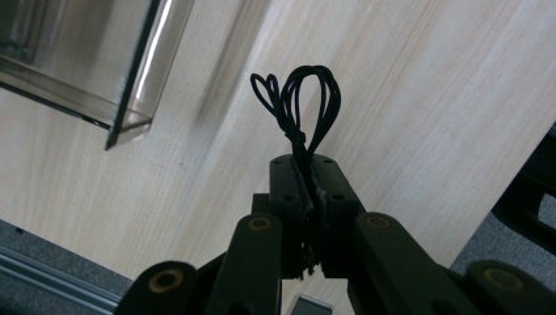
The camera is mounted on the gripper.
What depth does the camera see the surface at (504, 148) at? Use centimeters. Around 13.7 centimeters.
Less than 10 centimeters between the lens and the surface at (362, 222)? Yep.
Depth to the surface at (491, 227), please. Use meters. Roughly 0.755 meters from the viewpoint.
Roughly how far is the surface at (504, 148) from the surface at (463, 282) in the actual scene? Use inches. Looks like 4.4 inches.
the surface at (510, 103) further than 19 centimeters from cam Nope.
